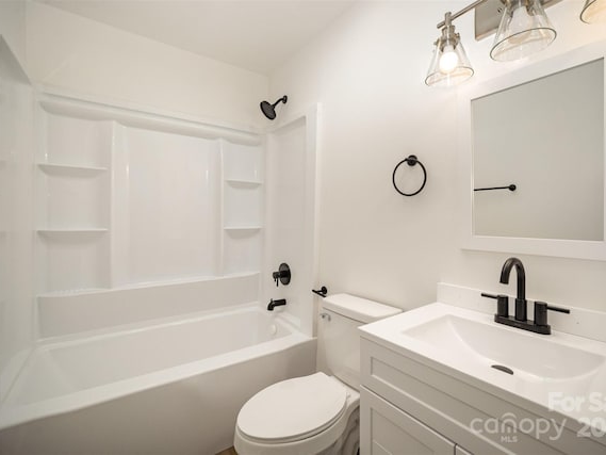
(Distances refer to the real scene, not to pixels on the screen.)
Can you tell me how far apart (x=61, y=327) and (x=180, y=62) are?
2.03 m

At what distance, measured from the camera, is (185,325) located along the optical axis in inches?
87.5

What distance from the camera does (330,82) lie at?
1.85 m

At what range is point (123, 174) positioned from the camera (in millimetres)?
2067

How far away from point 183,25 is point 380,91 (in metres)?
1.42

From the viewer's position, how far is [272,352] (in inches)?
67.4

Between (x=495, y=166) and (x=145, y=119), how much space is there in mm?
2200

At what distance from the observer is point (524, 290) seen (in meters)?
0.90

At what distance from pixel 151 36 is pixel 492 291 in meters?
2.62

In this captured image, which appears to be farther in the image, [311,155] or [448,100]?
[311,155]

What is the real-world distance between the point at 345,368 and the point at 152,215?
5.70 ft

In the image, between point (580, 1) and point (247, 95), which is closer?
point (580, 1)

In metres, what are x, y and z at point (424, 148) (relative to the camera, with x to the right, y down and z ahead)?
(0.56, -0.36, 1.29)

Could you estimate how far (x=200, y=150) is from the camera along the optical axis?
7.82 ft

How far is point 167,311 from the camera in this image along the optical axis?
7.27 feet

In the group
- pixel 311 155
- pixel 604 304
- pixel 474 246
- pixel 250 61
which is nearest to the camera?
pixel 604 304

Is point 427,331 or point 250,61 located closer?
point 427,331

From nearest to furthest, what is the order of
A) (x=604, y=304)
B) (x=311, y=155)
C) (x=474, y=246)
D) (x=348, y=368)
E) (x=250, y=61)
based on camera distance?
(x=604, y=304) < (x=474, y=246) < (x=348, y=368) < (x=311, y=155) < (x=250, y=61)

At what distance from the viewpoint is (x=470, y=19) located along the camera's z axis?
3.64ft

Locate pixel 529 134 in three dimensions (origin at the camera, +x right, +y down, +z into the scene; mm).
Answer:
(821, -335, 983)

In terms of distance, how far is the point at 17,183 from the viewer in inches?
62.7

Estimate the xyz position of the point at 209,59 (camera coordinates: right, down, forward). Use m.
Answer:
(-0.75, -1.36, 2.34)

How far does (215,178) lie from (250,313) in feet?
3.92
